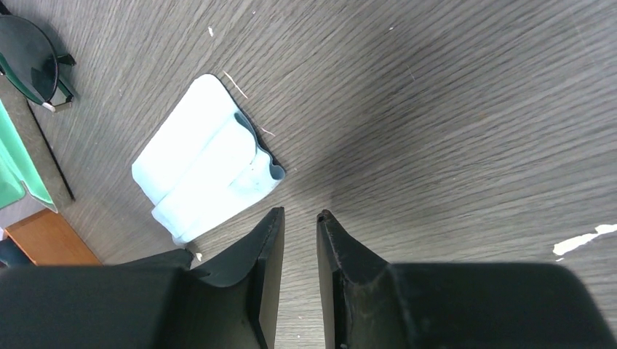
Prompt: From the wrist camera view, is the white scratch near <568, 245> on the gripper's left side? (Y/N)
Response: N

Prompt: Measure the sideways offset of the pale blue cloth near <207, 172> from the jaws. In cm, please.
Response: 5.5 cm left

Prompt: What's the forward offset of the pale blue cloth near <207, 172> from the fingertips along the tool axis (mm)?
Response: 42 mm

